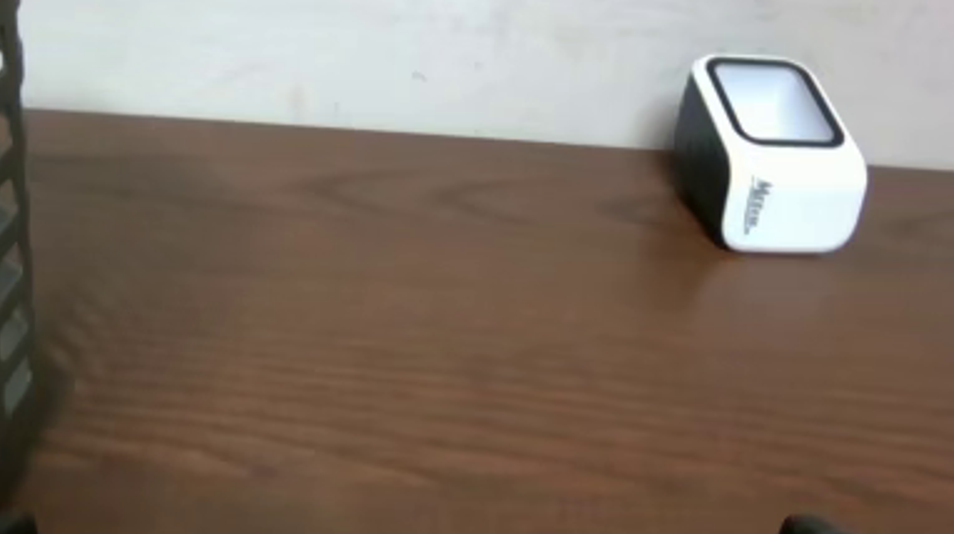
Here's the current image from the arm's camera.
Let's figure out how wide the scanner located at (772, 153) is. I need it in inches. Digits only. 4.7
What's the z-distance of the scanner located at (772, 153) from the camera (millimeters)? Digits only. 470
